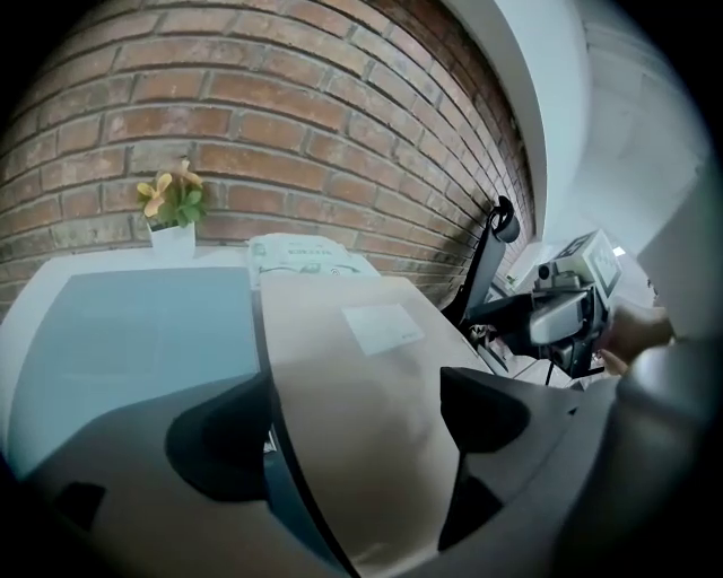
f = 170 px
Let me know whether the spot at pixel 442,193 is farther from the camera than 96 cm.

no

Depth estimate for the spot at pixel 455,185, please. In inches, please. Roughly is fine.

18 in

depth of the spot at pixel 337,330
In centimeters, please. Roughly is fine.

15 cm

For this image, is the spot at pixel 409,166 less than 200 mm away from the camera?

no

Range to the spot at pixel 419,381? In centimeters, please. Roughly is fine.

13 cm

